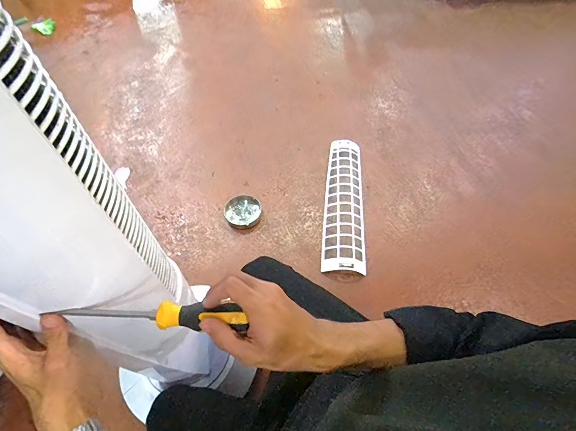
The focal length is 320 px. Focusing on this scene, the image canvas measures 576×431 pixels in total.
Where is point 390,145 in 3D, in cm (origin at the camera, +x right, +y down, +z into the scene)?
(39.7, -27.0, 125.2)

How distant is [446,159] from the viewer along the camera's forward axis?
46.95 inches

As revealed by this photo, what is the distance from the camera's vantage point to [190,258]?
100.1 cm

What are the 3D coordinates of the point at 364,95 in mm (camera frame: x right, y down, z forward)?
(346, -540, 1458)

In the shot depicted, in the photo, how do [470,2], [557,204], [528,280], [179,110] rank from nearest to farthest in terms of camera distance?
1. [528,280]
2. [557,204]
3. [179,110]
4. [470,2]

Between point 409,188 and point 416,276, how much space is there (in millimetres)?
332

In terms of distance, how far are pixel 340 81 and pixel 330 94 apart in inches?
4.11

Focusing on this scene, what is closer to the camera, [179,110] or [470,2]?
[179,110]

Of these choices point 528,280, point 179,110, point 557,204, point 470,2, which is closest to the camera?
point 528,280

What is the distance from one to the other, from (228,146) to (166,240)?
0.462 m

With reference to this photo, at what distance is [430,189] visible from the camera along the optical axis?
115.3 cm

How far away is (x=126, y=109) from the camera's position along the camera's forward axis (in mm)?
1399

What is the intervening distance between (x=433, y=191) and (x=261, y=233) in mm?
629

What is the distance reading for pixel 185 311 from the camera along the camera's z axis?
33.5cm

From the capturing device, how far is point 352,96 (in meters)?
1.438

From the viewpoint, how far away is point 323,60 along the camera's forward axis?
1.622 metres

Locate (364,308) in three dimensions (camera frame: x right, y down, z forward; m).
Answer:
(0.220, 0.267, 0.934)

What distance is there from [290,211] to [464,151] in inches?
27.29

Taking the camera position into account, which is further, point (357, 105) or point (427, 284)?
point (357, 105)

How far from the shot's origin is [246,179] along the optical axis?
117.4 centimetres

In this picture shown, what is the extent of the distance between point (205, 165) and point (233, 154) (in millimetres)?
123

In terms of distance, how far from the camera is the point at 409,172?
1.175 meters

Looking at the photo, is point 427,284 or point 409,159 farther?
point 409,159
